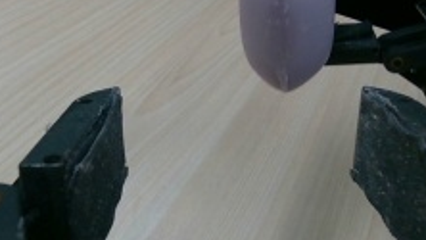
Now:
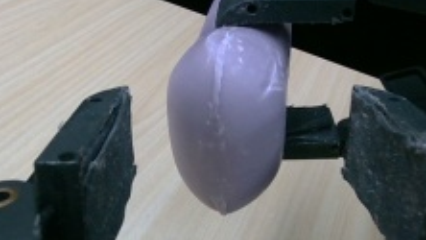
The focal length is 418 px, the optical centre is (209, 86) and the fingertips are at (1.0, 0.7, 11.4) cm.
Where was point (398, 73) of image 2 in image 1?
out of view
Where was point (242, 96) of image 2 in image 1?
out of view
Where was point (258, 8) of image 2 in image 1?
out of view
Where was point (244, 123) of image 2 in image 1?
[304, 3]
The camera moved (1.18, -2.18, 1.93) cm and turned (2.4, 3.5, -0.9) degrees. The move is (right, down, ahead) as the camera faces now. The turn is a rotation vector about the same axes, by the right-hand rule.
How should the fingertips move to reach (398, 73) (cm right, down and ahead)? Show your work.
Same point in image 1: out of view, so can't triangulate
Depth: about 18.1 cm
Right of the camera = (x - centre x) * depth / focal length = (398 - 209) * 18.1 / 418 = 8.2 cm
Down from the camera = (y - centre y) * depth / focal length = (73 - 86) * 18.1 / 418 = -0.6 cm
From the fingertips = (right, down, depth) - fingertips = (8.2, -0.6, 18.1) - (1.0, 0.7, 11.4) = (7.2, -1.3, 6.7) cm
Between the fingers? no
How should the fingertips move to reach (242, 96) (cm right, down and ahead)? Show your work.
Same point in image 1: out of view, so can't triangulate
Depth: about 9.9 cm
Right of the camera = (x - centre x) * depth / focal length = (242 - 209) * 9.9 / 418 = 0.8 cm
Down from the camera = (y - centre y) * depth / focal length = (96 - 86) * 9.9 / 418 = 0.2 cm
From the fingertips = (right, down, depth) - fingertips = (0.8, 0.2, 9.9) - (1.0, 0.7, 11.4) = (-0.2, -0.5, -1.5) cm
Between the fingers? yes
